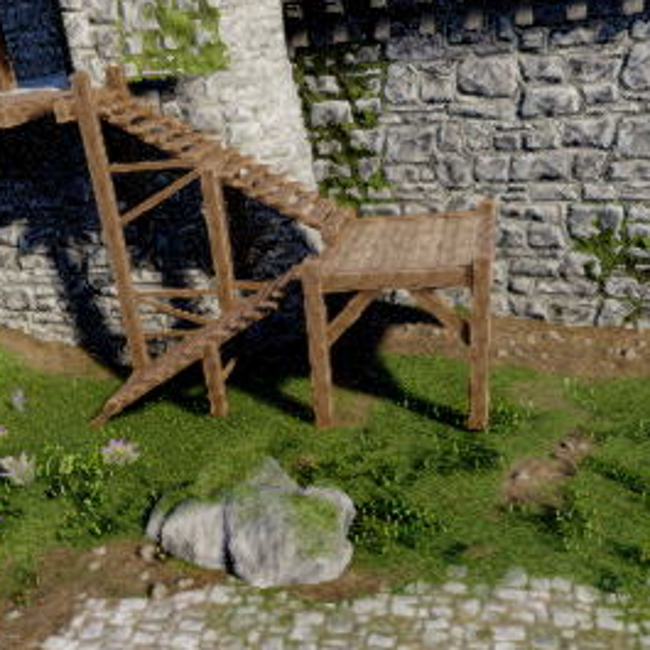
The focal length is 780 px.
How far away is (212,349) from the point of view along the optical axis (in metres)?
15.9

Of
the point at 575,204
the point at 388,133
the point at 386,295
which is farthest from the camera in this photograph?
the point at 386,295

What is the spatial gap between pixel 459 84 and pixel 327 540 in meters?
11.1

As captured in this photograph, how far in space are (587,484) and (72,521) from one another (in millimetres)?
9049

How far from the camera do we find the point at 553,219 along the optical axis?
731 inches

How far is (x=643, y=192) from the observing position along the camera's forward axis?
1763 centimetres

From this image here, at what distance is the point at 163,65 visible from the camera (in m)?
17.8

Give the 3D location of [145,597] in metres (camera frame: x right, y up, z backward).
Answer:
(-2.77, -4.20, -11.38)

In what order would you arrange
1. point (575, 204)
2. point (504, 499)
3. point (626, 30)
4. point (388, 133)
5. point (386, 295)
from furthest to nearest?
point (386, 295), point (388, 133), point (575, 204), point (626, 30), point (504, 499)

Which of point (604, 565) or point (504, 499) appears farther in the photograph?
point (504, 499)

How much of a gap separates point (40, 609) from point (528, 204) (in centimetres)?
1343

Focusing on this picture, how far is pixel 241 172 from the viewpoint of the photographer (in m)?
18.0

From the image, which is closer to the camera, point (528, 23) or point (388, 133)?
point (528, 23)

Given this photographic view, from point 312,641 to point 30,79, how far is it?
19.3 m

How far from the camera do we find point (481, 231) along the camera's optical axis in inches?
635

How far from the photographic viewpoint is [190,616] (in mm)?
10899

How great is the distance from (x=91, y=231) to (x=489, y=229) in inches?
363

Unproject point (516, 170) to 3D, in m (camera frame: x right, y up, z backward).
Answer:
(4.12, 3.13, -18.59)

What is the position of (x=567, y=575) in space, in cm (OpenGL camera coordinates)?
(350, -364, -1103)

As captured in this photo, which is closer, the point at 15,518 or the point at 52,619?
the point at 52,619

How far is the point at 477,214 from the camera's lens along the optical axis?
689 inches

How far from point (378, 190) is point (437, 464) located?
27.2 feet

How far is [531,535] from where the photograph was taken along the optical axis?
39.5 ft
